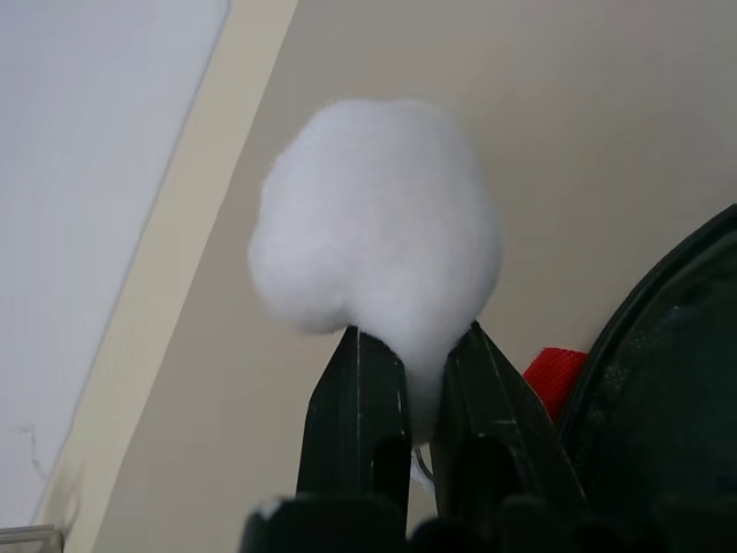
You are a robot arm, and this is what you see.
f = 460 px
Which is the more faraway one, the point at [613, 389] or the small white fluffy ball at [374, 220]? The point at [613, 389].
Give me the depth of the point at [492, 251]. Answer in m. 0.072 m.
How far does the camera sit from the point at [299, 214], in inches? 2.8 in.
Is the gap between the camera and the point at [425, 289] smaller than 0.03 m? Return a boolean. False
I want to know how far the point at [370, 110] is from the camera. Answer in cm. 7.9 cm.
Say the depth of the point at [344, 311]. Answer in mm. 71 mm.
